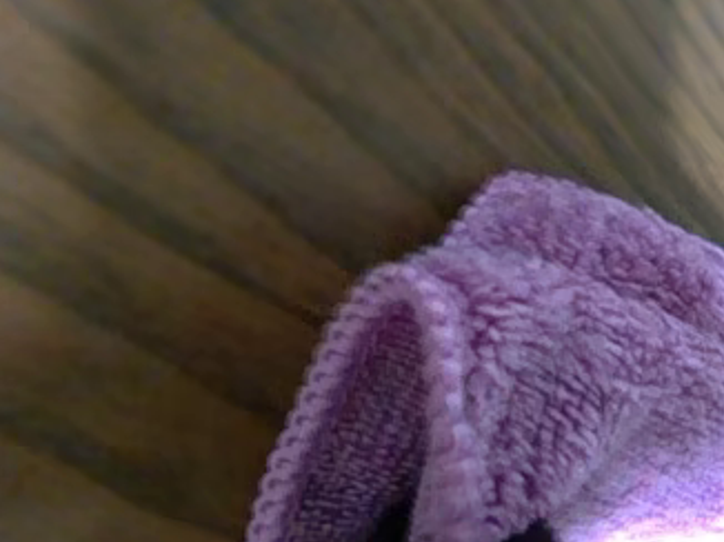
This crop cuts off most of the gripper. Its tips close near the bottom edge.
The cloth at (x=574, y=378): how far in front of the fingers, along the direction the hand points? It's 0.010 m.
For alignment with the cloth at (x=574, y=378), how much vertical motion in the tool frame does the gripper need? Estimate: 0.018 m up.
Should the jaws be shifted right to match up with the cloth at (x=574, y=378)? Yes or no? yes
